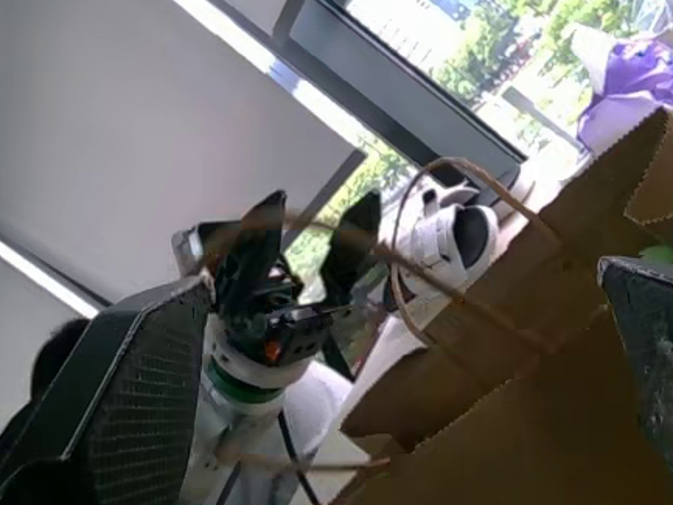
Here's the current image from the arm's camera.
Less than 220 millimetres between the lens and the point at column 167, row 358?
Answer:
yes
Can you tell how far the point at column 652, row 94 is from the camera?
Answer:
~581 millimetres
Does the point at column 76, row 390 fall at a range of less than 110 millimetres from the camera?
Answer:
yes
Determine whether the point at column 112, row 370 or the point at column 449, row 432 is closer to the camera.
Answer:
the point at column 112, row 370
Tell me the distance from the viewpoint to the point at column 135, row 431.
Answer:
~74 millimetres
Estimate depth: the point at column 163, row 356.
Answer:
~85 millimetres
